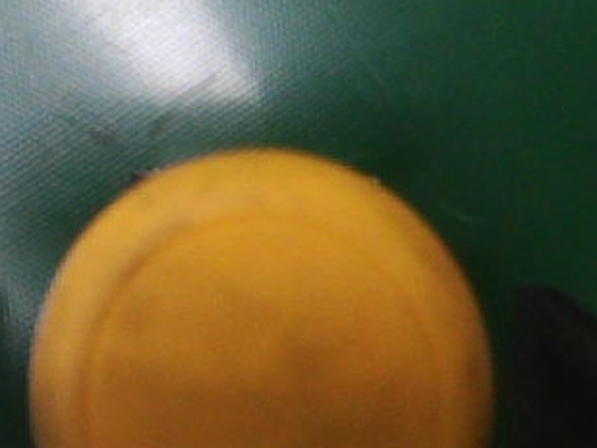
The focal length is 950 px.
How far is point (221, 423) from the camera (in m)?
0.107
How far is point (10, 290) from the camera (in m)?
0.152
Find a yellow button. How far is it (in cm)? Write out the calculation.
Position in the image: (259, 360)
Edges: (31, 375), (491, 375)
Size in pixels = 491 - 31 = 460 px
Actual size ≈ 5.4 cm
Depth = focal length × actual size / size in pixels = 950 × 5.4 / 460 = 11.2 cm
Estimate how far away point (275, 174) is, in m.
0.114
